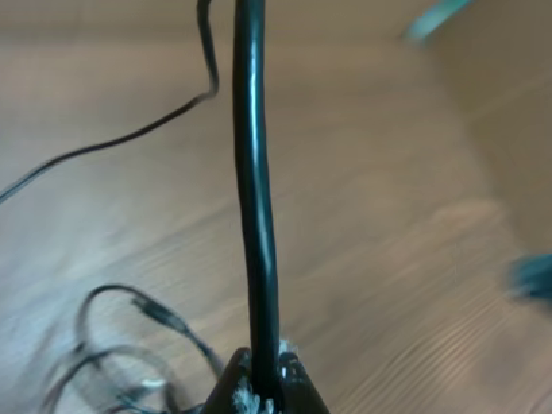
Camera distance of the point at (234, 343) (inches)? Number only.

20.1

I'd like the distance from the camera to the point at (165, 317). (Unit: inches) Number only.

18.9

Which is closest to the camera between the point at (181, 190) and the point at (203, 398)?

point at (203, 398)

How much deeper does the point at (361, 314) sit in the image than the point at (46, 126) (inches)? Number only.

5.6

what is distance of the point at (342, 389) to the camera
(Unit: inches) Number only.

22.3

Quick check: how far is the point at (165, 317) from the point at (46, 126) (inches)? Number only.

9.8

